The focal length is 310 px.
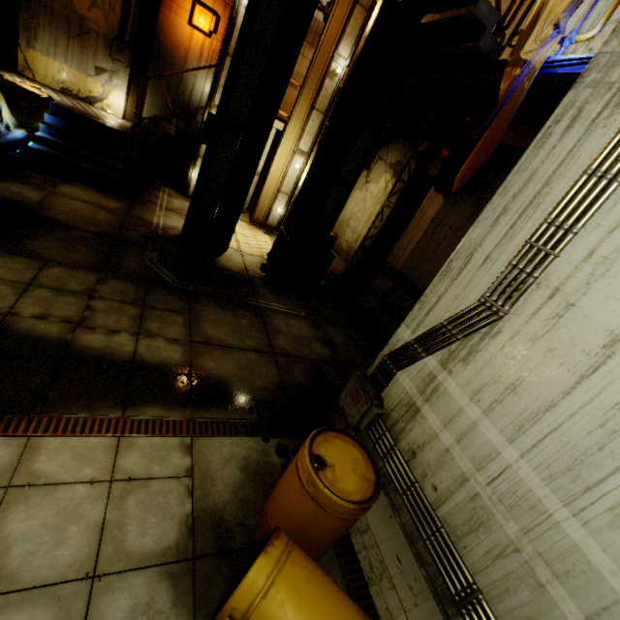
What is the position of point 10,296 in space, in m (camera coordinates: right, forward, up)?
(-4.06, 4.20, 0.18)

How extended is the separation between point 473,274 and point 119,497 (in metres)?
4.18

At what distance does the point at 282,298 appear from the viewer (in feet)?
25.8

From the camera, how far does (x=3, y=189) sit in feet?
20.5

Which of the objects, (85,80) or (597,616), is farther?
(85,80)

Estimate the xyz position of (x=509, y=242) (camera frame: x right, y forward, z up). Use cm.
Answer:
(200, 311, 68)

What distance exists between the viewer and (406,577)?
128 inches

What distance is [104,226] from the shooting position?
6848 mm

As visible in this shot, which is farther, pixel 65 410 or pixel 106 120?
pixel 106 120

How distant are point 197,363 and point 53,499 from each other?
7.40ft

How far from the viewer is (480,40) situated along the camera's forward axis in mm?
5270

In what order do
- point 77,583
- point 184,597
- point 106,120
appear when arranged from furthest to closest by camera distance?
point 106,120 > point 184,597 > point 77,583

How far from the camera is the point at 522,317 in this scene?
2863 mm

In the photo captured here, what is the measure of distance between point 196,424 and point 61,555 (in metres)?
1.60

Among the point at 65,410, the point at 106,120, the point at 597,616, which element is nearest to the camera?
the point at 597,616

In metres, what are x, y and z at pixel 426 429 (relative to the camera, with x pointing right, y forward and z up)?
(1.31, 3.47, -1.34)

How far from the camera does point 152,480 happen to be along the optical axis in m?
3.14

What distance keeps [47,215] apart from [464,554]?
28.0 ft

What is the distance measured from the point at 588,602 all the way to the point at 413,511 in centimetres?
149

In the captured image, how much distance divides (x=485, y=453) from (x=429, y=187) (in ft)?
25.9

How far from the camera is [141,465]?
321 centimetres

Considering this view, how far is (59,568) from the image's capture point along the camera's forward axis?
7.75ft

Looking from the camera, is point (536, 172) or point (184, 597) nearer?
point (184, 597)
